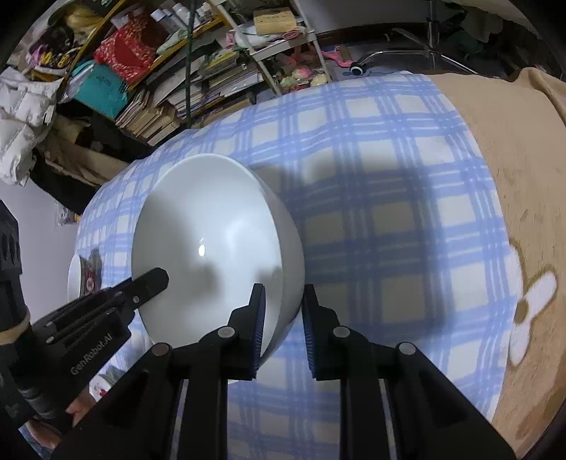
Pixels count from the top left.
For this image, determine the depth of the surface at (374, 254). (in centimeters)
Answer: 13.3
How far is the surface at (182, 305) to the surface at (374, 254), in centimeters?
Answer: 15.2
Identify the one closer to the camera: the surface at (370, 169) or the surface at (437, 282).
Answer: surface at (437, 282)
